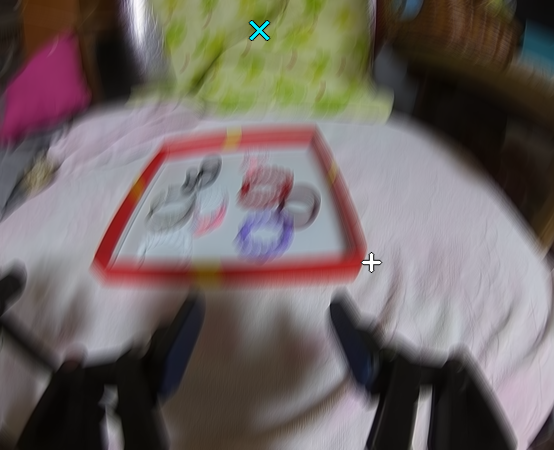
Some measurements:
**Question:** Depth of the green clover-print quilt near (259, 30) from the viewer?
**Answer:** approximately 667 mm

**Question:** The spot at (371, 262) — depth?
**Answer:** approximately 236 mm

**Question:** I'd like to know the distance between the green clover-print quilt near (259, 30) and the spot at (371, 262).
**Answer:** approximately 856 mm

